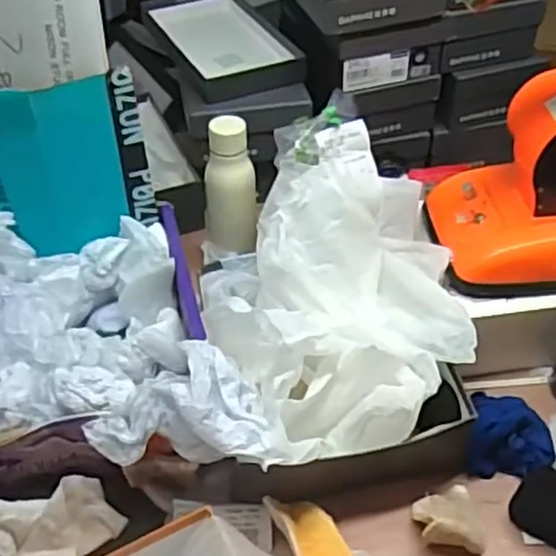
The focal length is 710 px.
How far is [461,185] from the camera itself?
2.851 feet

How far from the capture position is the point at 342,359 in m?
0.75

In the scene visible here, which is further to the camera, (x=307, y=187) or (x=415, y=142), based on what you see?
(x=415, y=142)

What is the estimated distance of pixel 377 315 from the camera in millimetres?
805

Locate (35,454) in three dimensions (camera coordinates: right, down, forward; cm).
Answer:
(-24.2, 17.6, 69.8)

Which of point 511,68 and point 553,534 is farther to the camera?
point 511,68

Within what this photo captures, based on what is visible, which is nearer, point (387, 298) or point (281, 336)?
point (281, 336)

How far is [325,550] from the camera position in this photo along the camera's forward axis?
692 millimetres

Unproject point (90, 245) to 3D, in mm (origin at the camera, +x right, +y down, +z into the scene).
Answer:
(-233, -41, 873)

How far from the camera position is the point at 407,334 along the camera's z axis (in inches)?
30.68

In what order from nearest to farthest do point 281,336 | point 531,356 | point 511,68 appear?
point 281,336
point 531,356
point 511,68

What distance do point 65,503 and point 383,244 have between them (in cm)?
45.1

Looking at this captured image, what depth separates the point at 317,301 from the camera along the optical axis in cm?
82.8

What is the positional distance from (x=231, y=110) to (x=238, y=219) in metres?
0.17

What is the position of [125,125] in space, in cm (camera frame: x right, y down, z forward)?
(-17.4, -17.4, 80.9)

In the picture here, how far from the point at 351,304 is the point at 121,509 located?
34.0 cm

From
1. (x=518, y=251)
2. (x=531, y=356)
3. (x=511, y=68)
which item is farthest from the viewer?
(x=511, y=68)

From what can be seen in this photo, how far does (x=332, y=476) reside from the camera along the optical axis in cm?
78.6

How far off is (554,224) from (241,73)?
491mm

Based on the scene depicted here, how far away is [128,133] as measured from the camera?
2.677 feet

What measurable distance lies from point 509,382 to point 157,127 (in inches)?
27.56

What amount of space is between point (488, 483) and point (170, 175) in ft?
2.11

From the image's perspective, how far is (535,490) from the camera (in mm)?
746
